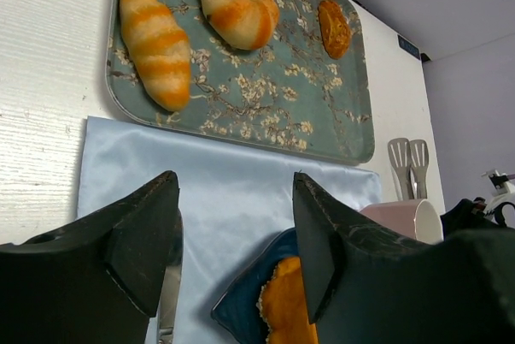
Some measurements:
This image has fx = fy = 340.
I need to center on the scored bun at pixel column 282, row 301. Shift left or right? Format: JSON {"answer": "right"}
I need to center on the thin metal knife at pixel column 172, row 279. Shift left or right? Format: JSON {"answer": "left"}
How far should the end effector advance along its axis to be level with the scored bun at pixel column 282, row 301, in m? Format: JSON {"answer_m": 0.008}
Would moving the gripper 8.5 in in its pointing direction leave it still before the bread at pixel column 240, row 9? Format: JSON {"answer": true}
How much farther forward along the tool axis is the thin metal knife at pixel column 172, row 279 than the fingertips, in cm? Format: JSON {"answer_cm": 1.8}
